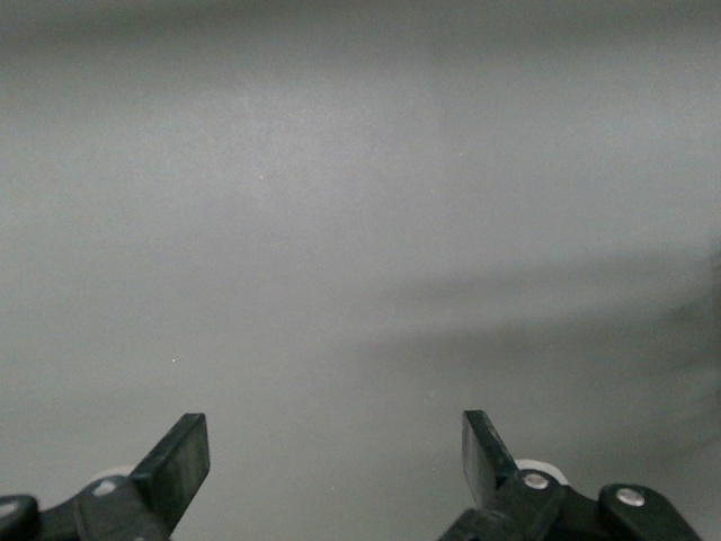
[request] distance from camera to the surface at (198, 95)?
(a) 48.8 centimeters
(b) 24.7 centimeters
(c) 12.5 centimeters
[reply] (a)
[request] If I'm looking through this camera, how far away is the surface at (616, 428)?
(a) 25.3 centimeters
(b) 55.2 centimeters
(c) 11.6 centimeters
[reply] (b)
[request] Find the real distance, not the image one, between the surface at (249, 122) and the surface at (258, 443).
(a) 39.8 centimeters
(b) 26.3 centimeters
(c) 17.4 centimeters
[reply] (a)
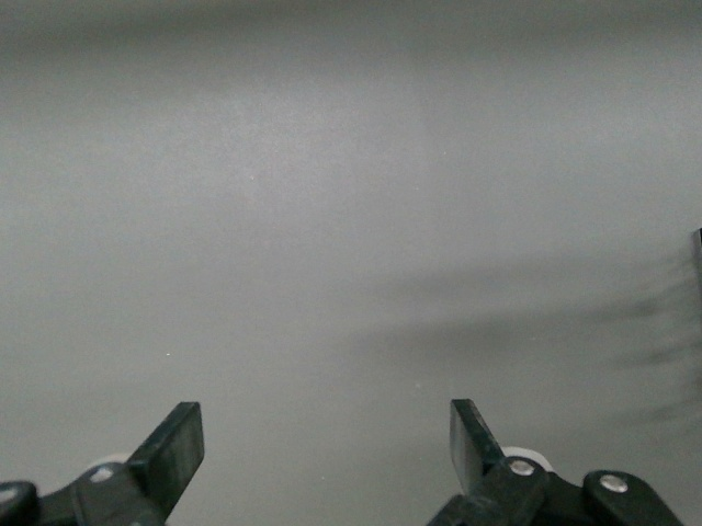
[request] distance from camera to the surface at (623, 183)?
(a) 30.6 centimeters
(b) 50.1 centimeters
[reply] (b)
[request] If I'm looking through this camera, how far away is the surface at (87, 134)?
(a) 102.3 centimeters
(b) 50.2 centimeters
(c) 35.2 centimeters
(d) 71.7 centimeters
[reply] (b)
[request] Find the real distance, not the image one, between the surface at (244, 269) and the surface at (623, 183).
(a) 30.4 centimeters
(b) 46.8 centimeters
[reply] (b)
